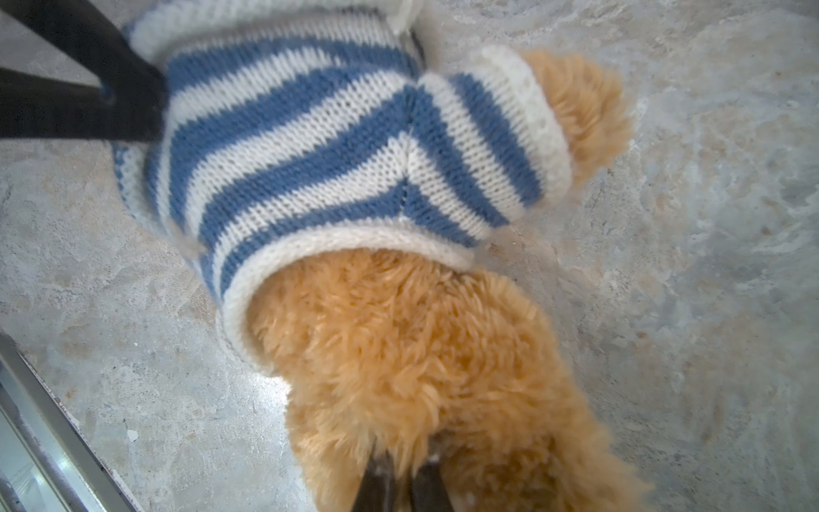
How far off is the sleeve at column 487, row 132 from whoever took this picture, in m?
0.072m.
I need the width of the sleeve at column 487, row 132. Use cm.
3.9cm.
